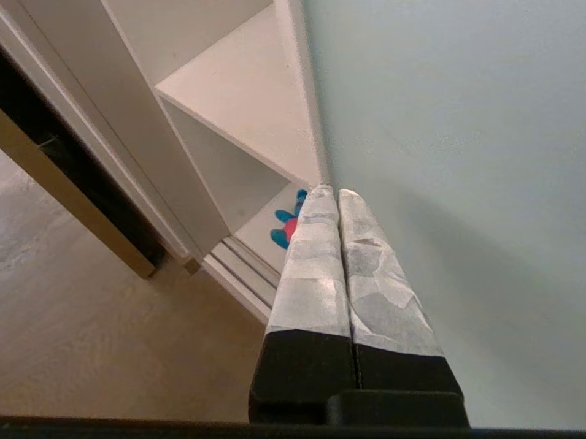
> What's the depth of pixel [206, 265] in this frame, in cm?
Approximately 96.8 centimetres.
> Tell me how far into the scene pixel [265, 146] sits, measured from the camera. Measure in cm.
Approximately 50.3 centimetres.
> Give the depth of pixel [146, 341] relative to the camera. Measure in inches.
Approximately 39.9 inches.
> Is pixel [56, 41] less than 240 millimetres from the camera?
No.
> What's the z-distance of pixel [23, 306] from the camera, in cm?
Approximately 116.2 centimetres.
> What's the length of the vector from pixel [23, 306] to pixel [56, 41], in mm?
Approximately 941 millimetres.
